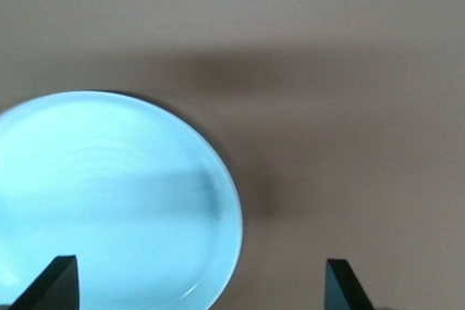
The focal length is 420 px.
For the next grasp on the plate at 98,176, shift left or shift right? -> left
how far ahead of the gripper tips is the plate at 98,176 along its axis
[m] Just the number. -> 0.112
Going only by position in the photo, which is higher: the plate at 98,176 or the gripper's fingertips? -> the plate at 98,176
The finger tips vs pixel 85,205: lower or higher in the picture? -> lower
